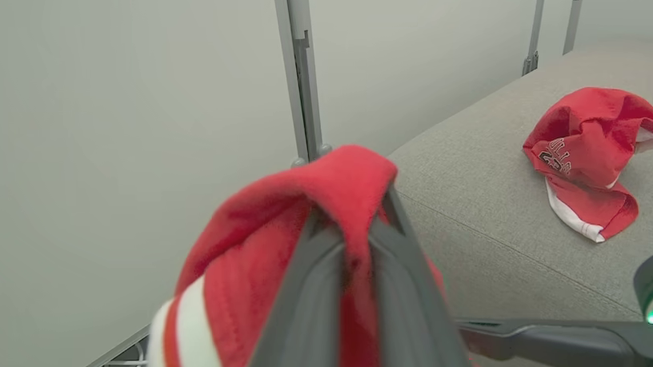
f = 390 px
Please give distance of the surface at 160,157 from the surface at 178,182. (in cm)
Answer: 5.7 centimeters
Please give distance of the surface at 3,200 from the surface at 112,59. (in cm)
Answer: 22.6 centimeters
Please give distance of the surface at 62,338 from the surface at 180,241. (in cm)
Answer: 21.8 centimeters
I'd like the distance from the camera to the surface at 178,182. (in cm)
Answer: 68.9 centimeters
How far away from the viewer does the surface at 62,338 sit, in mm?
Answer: 653 millimeters
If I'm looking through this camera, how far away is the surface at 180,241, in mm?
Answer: 734 millimeters
